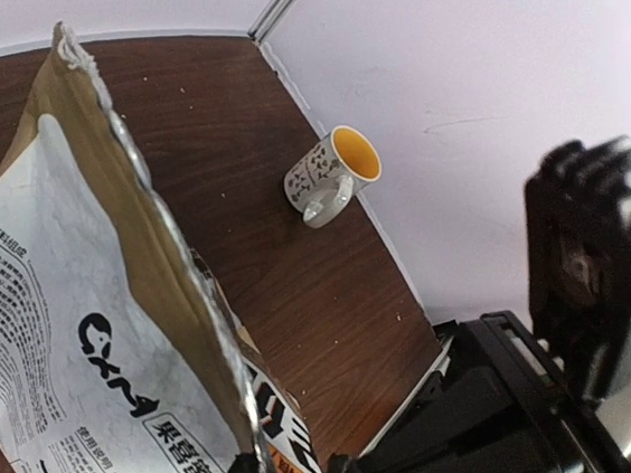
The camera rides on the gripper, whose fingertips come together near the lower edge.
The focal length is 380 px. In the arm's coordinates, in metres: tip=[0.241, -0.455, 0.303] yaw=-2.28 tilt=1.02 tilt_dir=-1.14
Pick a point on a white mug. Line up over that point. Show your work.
White mug: pixel (341, 164)
Spot straight below the gripper: (122, 445)
Gap right in the picture ≈ 0.177 m
Gap up in the picture ≈ 0.327 m
Picture right, in the arm's axes = (cos(yaw), sin(yaw)) = (cos(-2.28), sin(-2.28)) = (-0.651, -0.759)
Picture up, in the arm's axes = (-sin(yaw), cos(yaw)) = (0.759, -0.651)
Move = gap right × picture right + gap up × picture up = 0.177 × (-0.651, -0.759) + 0.327 × (0.759, -0.651) = (0.133, -0.347) m
Target = tip + move = (0.241, -0.455) + (0.133, -0.347) = (0.374, -0.802) m
Length of the move = √(0.133² + (-0.347)²) = 0.372 m
Lined up before the move (within 0.02 m)? 0.372 ≥ 0.02, so no
